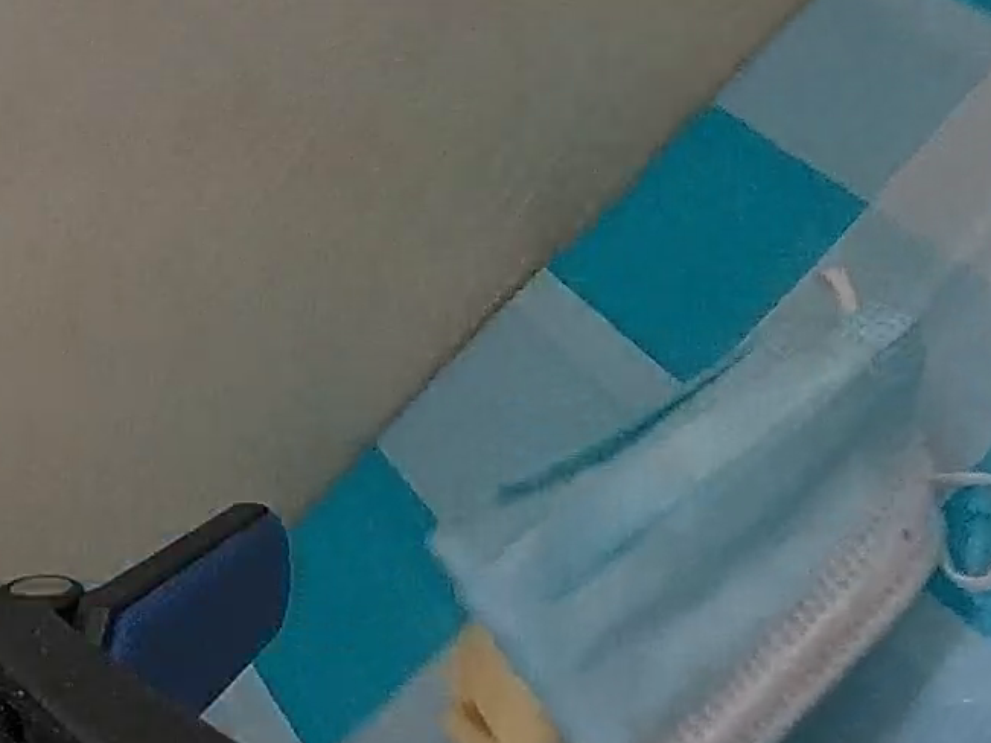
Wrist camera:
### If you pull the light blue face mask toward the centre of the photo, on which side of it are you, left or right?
left

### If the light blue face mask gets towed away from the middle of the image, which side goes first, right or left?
right

